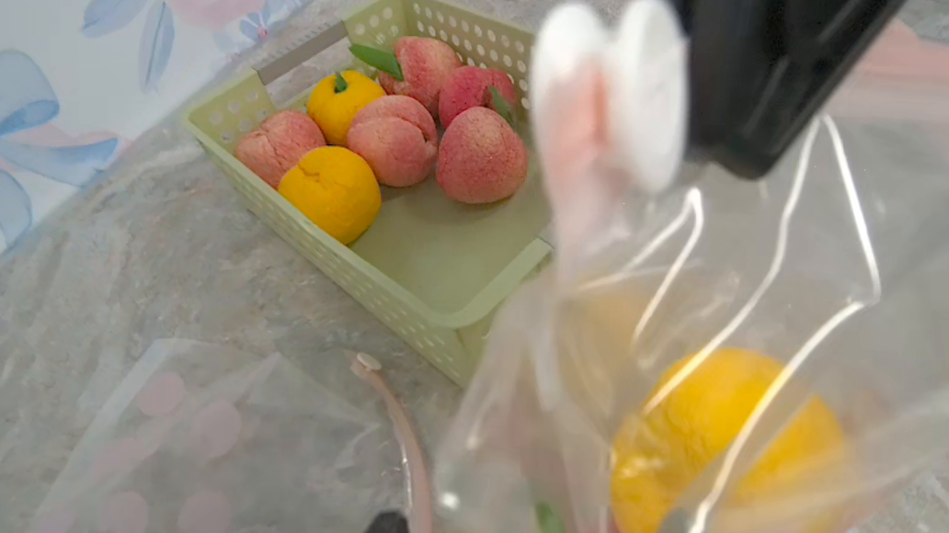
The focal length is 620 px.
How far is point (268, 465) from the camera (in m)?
0.33
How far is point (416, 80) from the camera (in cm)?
48.8
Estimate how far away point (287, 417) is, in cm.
35.1
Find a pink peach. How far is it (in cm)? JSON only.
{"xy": [485, 165], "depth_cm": 41.6}
